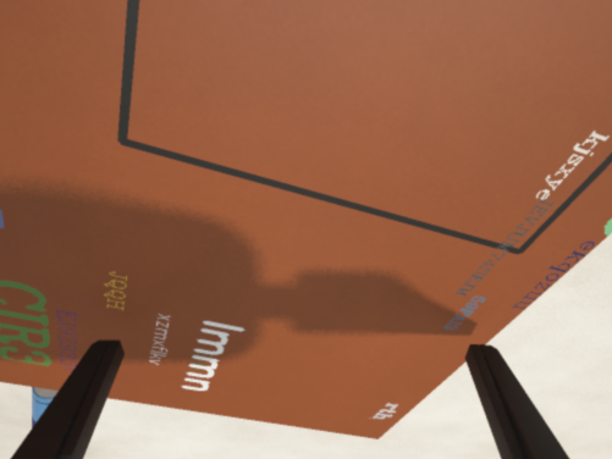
Estimate the distance from the camera to the surface at x=200, y=243. (in cm) Just the number.
8.8
Which is more close to camera, the surface at x=9, y=432 or the book at x=288, y=191?
book at x=288, y=191
Can you tell if the surface at x=437, y=415 is more than 10 cm away from the camera?
Yes.
How far is the surface at x=566, y=359 from where the picture was taken, in cm? Just the number.
14.7
